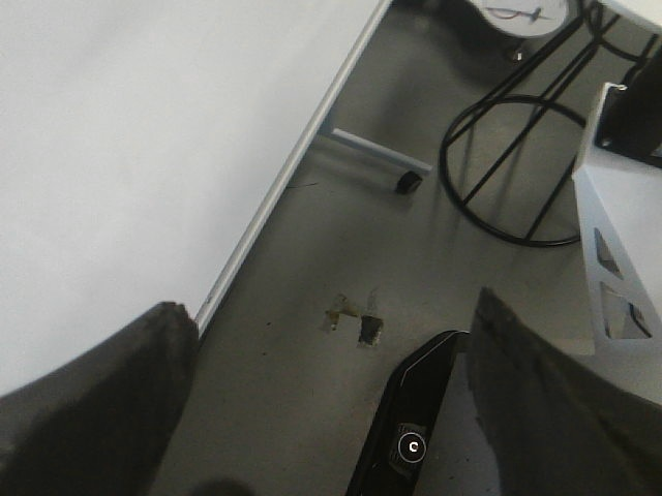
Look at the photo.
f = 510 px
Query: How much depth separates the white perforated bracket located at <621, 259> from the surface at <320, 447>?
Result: Close to 52.1 centimetres.
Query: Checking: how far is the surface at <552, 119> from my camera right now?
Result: Estimated at 141.8 centimetres.
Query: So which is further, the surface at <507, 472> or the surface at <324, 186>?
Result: The surface at <324, 186>, it's more distant.
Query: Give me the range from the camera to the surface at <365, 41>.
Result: It's 64.9 centimetres away.
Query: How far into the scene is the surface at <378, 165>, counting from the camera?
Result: 131.6 centimetres or so.
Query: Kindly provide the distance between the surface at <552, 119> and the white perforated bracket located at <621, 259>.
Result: ~102.9 centimetres
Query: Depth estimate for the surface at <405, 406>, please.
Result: 95.7 centimetres from the camera.
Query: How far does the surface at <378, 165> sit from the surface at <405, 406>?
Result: Around 61.2 centimetres, point to point.
